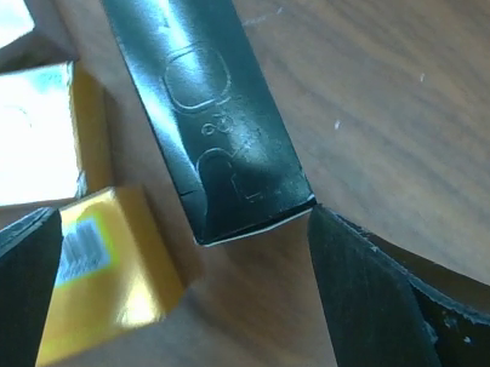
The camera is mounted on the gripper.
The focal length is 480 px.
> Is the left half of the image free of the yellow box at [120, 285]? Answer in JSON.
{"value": "no"}
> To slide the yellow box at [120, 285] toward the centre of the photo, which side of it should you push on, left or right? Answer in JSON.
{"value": "left"}
